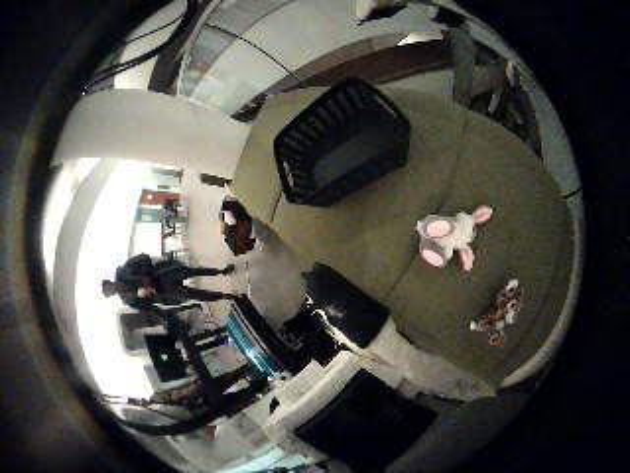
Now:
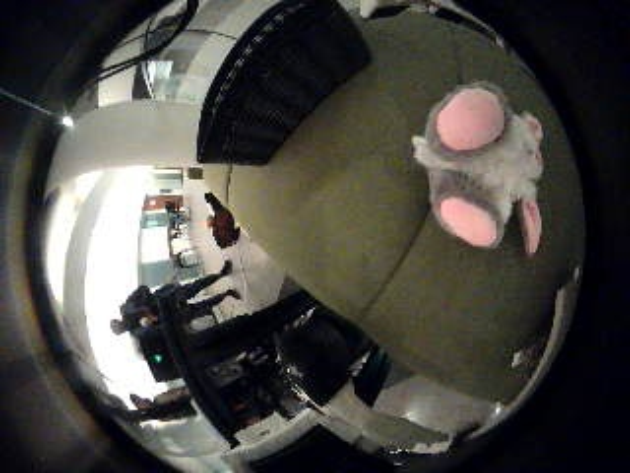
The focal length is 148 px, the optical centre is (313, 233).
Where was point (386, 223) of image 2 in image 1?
[397, 253]
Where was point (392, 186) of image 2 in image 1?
[401, 236]
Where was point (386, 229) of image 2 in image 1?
[397, 256]
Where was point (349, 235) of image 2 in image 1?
[378, 257]
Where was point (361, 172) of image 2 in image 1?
[388, 227]
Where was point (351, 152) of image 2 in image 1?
[384, 216]
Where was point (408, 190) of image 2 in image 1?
[408, 239]
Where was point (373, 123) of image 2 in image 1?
[397, 203]
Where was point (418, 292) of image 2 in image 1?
[410, 286]
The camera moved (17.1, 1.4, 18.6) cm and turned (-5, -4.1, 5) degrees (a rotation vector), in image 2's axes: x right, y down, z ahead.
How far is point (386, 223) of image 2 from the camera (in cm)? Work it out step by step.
In image 1: (397, 253)
Lens distortion: too large to triangulate
Estimated depth: about 17.9 cm
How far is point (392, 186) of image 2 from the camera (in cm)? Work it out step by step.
In image 1: (401, 236)
Lens distortion: too large to triangulate
Estimated depth: about 16.7 cm
